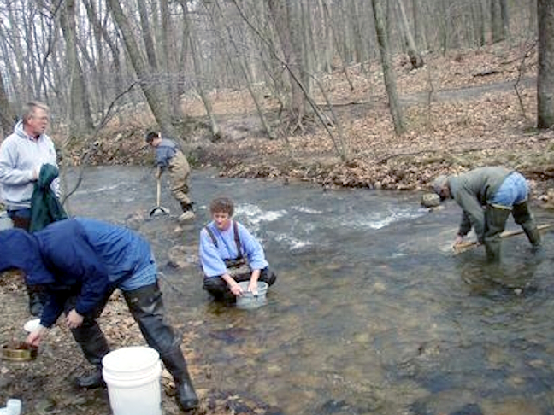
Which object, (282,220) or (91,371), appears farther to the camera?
(282,220)

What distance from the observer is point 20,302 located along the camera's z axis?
22.1 feet

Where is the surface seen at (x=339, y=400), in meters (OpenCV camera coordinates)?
(0.49, 1.51, 4.65)

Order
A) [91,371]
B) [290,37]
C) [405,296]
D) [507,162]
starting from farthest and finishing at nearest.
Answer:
[290,37] → [507,162] → [405,296] → [91,371]

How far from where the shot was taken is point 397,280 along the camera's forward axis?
7.23m

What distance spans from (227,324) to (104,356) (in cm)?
239

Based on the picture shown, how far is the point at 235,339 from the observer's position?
604 centimetres

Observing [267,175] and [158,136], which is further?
[267,175]

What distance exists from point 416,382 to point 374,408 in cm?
53

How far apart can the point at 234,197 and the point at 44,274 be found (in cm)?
1023

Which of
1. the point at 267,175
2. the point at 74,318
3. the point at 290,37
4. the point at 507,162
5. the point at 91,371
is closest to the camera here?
the point at 74,318

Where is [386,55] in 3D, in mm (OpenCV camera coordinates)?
(2893, -3997, 15787)

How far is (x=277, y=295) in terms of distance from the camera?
7223 millimetres

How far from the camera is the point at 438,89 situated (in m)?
22.6

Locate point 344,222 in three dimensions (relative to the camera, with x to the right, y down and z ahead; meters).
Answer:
(1.19, 0.26, 10.44)

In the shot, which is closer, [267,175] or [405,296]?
[405,296]

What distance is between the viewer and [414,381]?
4858 millimetres

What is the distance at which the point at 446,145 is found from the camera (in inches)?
544

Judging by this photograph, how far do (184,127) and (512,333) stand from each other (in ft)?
59.1

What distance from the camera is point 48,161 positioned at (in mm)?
6047

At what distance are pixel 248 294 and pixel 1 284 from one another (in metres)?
3.17

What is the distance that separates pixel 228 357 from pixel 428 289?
253 centimetres

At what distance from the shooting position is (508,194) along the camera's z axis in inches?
268
